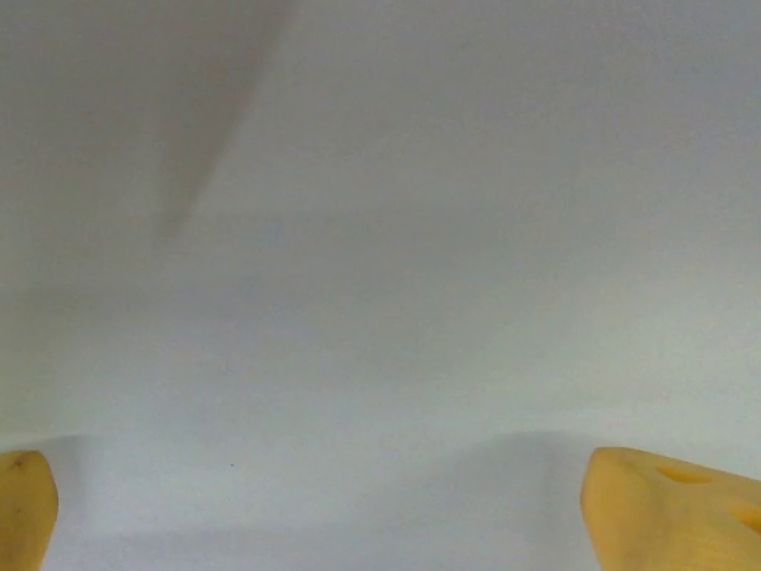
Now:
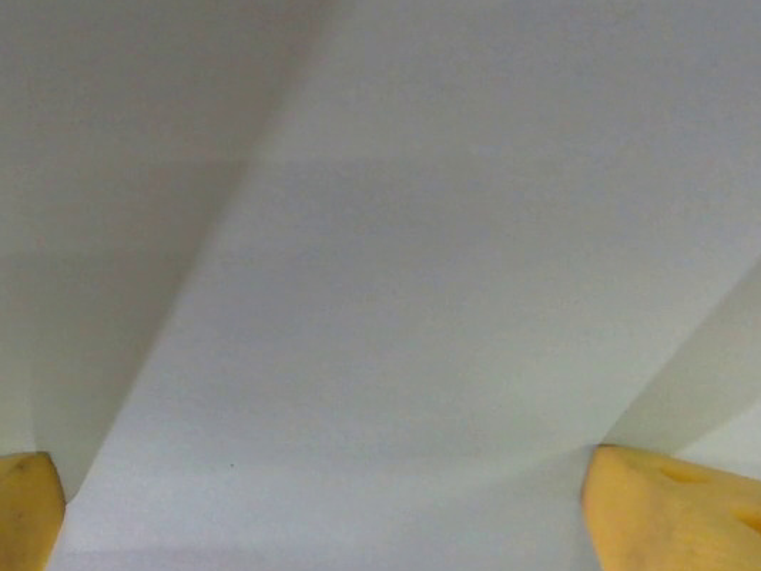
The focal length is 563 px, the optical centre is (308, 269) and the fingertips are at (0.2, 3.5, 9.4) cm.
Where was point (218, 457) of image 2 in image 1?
[208, 450]
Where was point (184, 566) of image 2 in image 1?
[173, 548]
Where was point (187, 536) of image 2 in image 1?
[175, 520]
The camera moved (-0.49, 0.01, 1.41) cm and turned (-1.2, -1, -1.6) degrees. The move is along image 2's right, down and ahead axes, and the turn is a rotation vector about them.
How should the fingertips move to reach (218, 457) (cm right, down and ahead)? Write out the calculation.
Same point in image 1: (208, 450)
Lens distortion: small
With the camera's turn undone = (208, 450) rotated by (1.2, 1, 1.6) degrees = (214, 434)
Disparity in y = 434 - 457 = -23 px
Pixels from centre = 434 - 269 = 165 px
Depth = (focal length * move down - pixels from centre * move ahead) / disparity = (563 * 0.01 - 165 * 1.41) / (-23) = (5.63 - 232.65) / (-23) = -227.02 / (-23) = 9.9 cm
Right of the camera = (x - centre x) * depth / focal length = (218 - 308) * 9.9 / 563 = -1.6 cm
Down from the camera = (y - centre y) * depth / focal length = (457 - 269) * 9.9 / 563 = 3.3 cm
Offset = (right, down, depth) - fingertips = (-1.6, 3.3, 9.9) - (0.2, 3.5, 9.4) = (-1.8, -0.2, 0.5) cm
Would closing now pinch that exact spot? maybe
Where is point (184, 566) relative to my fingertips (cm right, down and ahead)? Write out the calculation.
Same point in image 1: (173, 548)
Lens distortion: small
With the camera's turn undone = (173, 548) rotated by (1.2, 1, 1.6) degrees = (177, 529)
Disparity in y = 529 - 566 = -37 px
Pixels from centre = 529 - 269 = 260 px
Depth = (focal length * move down - pixels from centre * move ahead) / disparity = (563 * 0.01 - 260 * 1.41) / (-37) = (5.63 - 366.6) / (-37) = -360.97 / (-37) = 9.8 cm
Right of the camera = (x - centre x) * depth / focal length = (184 - 308) * 9.8 / 563 = -2.2 cm
Down from the camera = (y - centre y) * depth / focal length = (566 - 269) * 9.8 / 563 = 5.2 cm
Offset = (right, down, depth) - fingertips = (-2.2, 5.2, 9.8) - (0.2, 3.5, 9.4) = (-2.4, 1.7, 0.4) cm
Would closing now pinch that exact spot? maybe
